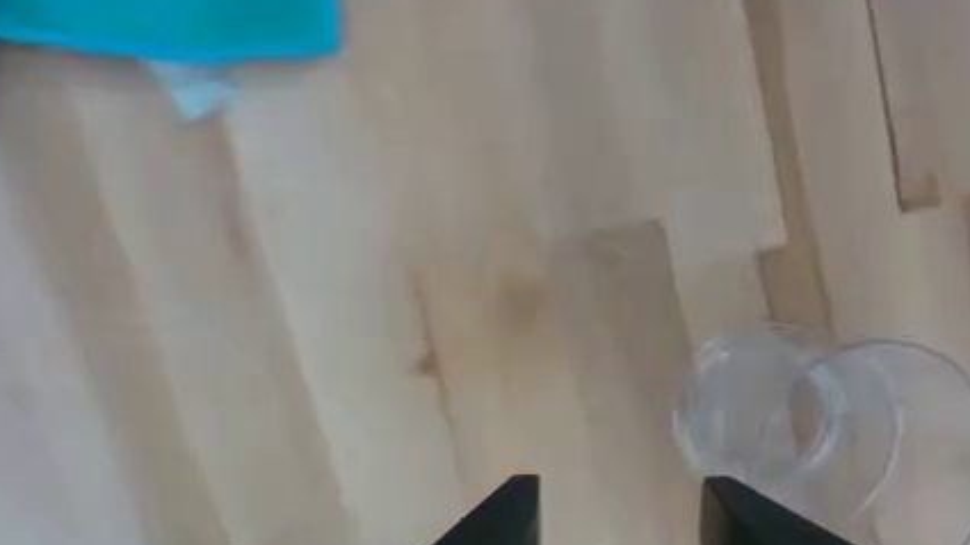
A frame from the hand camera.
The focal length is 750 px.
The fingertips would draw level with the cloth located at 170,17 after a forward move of 15cm.
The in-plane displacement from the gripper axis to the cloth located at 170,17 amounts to 13cm to the left and 8cm up.
